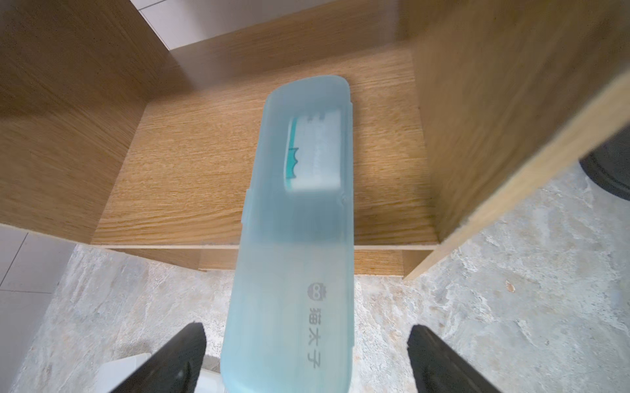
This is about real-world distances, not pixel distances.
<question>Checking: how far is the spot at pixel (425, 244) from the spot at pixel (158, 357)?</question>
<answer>13.7 centimetres</answer>
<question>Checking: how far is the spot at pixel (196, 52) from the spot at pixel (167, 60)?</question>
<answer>4.9 centimetres</answer>
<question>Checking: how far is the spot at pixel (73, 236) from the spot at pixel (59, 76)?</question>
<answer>14.1 centimetres</answer>
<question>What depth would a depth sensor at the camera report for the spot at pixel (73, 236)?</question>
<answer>20.7 centimetres</answer>
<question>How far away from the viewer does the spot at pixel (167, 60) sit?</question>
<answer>31.4 centimetres</answer>
